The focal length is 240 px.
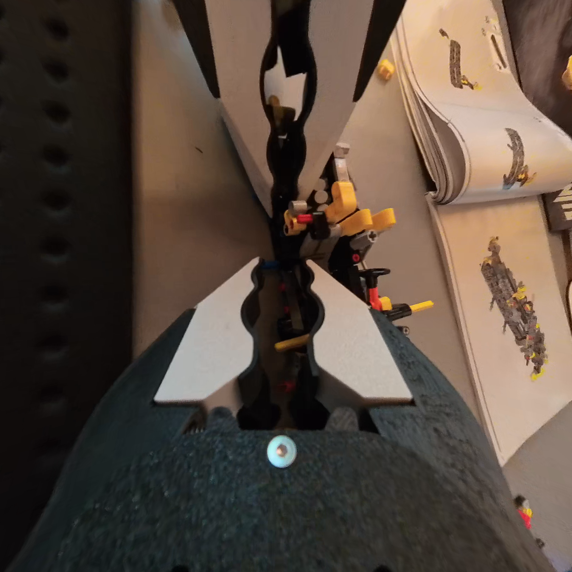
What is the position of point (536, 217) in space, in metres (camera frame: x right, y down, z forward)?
(0.310, -0.085, 0.297)

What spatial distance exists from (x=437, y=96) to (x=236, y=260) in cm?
26.2

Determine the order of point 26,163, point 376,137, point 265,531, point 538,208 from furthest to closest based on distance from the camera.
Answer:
point 538,208
point 376,137
point 26,163
point 265,531

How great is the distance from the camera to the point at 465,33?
10.99 inches

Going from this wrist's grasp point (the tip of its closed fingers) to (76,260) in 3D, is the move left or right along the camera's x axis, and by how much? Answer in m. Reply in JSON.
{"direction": "left", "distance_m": 0.098}

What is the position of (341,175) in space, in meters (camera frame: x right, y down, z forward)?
(0.033, -0.065, 0.142)

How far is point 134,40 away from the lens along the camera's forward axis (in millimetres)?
149

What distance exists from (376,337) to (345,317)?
0.014 m

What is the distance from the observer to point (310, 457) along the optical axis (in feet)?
0.160

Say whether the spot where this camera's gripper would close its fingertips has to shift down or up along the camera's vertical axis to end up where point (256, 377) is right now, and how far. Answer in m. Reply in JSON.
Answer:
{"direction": "down", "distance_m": 0.044}

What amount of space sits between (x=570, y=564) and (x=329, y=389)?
449mm

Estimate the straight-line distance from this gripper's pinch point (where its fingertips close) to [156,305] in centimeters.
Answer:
8.0

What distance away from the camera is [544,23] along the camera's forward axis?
11.35 inches

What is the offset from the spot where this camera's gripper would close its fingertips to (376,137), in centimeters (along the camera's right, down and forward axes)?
(8.2, -11.9, 6.5)

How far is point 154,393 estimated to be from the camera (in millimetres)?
65

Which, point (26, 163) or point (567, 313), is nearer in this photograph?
point (26, 163)

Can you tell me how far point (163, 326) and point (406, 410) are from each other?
0.427 ft

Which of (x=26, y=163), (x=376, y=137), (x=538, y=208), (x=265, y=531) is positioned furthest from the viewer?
(x=538, y=208)

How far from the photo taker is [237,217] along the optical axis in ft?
0.535

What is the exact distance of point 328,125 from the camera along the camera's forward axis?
11.6 cm

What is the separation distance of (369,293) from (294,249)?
0.055 meters

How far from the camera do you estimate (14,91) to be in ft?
0.358

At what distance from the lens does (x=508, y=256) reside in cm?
26.8

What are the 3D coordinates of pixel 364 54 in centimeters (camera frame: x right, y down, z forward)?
(3.3, -9.8, 10.1)

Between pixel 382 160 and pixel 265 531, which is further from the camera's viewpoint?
pixel 382 160

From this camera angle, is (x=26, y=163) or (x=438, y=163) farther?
(x=438, y=163)

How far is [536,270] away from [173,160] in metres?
0.399
